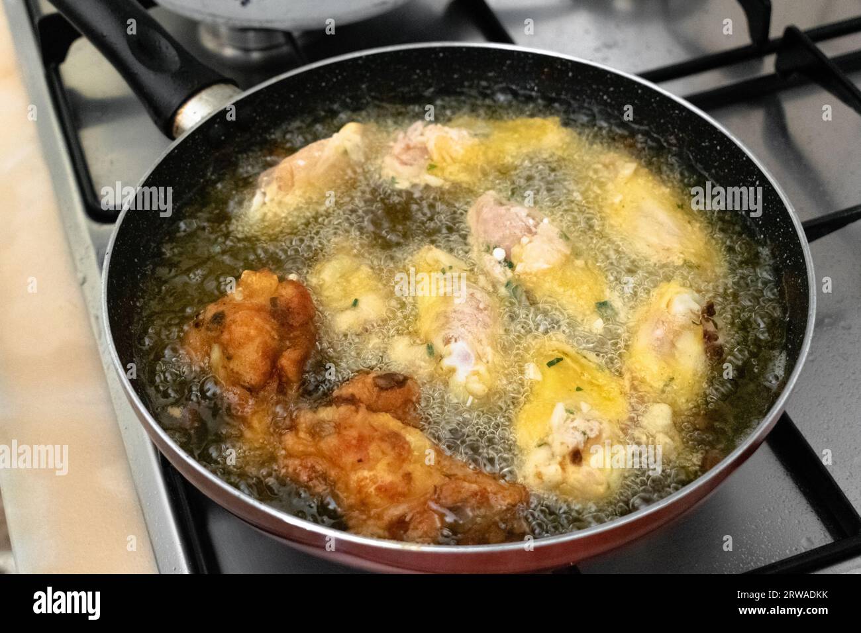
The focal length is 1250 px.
Pick the nearer of the burner and the pan rim. Format: JSON
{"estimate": "pan rim"}
Give the depth of point column 701, row 220 relative to the camera. Measure in centimeters. Format: JSON
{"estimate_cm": 60}
Is the gap between the camera and point column 785, row 265 smaller than 140cm? Format: JSON
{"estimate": true}
Tell me the distance between the camera and point column 131, row 326. Measure in centimeters. Format: JSON
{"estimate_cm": 56}
In three-dimensional space, how far apart are the burner located at column 246, row 44 and the pan rim located at column 484, row 547? Measure in centimeters. Format: JSON
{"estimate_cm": 37}
Any idea how far point column 842, row 46 is from point column 785, row 265? Measure in centimeters. Format: JSON
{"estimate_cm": 22}
I'd like the distance from the camera to point column 842, row 46. Measure in centimeters. Format: JSON
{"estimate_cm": 72}
